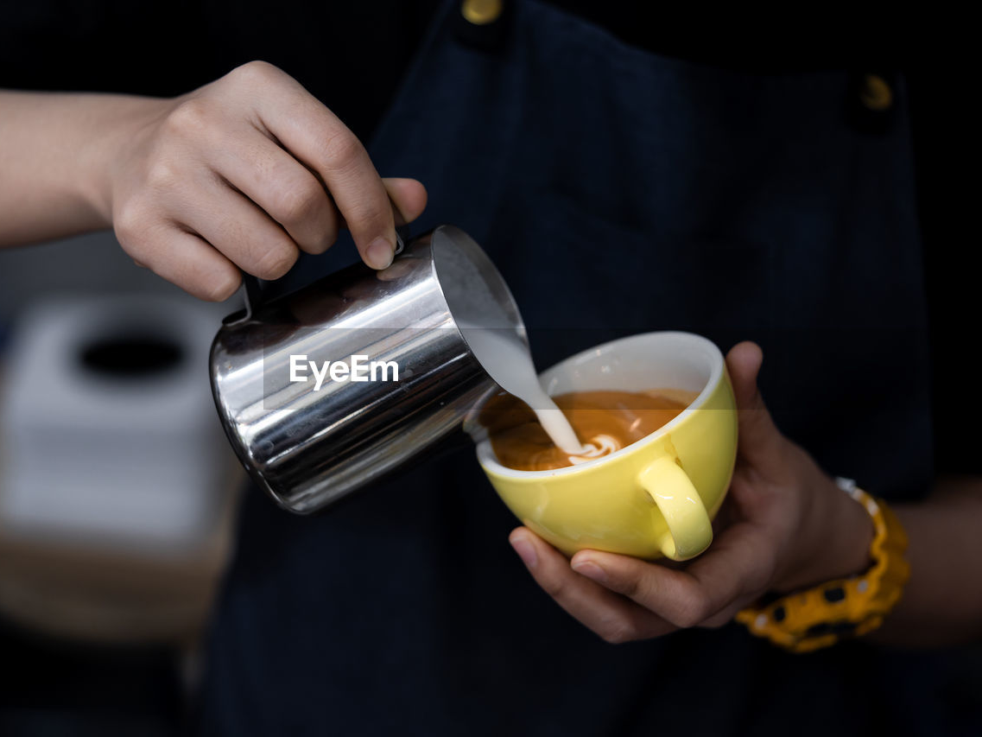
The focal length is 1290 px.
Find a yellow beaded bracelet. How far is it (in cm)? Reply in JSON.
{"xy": [839, 595], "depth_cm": 52.9}
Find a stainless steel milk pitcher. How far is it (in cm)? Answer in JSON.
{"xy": [358, 370], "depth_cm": 43.3}
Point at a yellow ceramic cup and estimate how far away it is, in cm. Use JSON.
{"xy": [643, 469], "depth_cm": 41.4}
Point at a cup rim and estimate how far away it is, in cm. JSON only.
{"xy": [670, 425], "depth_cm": 41.6}
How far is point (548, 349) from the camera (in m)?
0.551
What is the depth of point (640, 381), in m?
0.487
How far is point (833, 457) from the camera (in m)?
0.565
